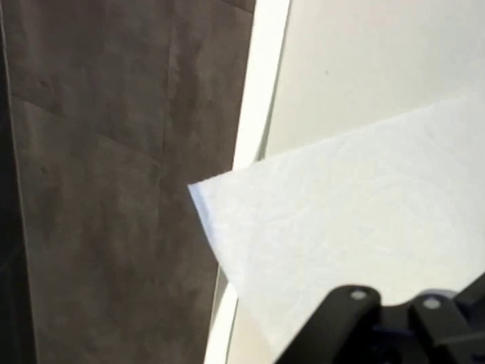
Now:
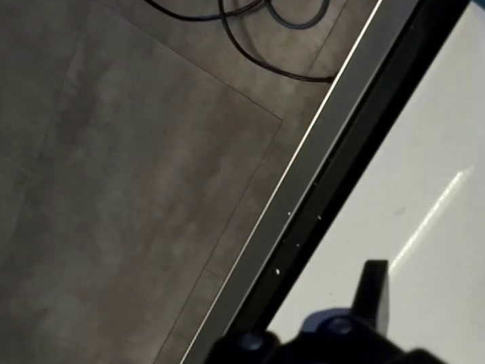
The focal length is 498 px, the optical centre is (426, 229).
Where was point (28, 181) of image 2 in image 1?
[159, 172]
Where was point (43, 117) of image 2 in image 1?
[159, 108]
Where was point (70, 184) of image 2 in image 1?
[192, 168]
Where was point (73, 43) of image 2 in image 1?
[168, 29]
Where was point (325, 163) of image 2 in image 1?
out of view
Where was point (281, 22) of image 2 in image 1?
out of view
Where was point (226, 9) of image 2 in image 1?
out of view
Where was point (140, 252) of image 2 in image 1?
hidden
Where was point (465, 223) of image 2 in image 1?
out of view
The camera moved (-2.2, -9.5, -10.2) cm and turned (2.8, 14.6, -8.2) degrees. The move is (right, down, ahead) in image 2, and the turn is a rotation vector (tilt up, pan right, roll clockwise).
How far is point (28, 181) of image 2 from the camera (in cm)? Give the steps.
Same point in image 1: (159, 172)
Lens distortion: small
With the camera's turn undone = (159, 172) rotated by (-2.8, -14.6, 8.2) degrees = (-19, 133)
Shift in y = 133 - 181 = -48 px
Pixels from centre = 133 - 229 = -96 px
Depth = (focal length * move down - pixels from centre * move ahead) / shift = (498 * (-9.5) - (-96) * (-10.2)) / (-48) = (-4731 - 979.2) / (-48) = -5710.2 / (-48) = 119.0 cm
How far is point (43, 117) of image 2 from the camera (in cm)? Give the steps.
Same point in image 1: (159, 108)
Lens distortion: small
With the camera's turn undone = (159, 108) rotated by (-2.8, -14.6, 8.2) degrees = (-5, 60)
Shift in y = 60 - 117 = -57 px
Pixels from centre = 60 - 229 = -169 px
Depth = (focal length * move down - pixels from centre * move ahead) / shift = (498 * (-9.5) - (-169) * (-10.2)) / (-57) = (-4731 - 1723.8) / (-57) = -6454.8 / (-57) = 113.2 cm
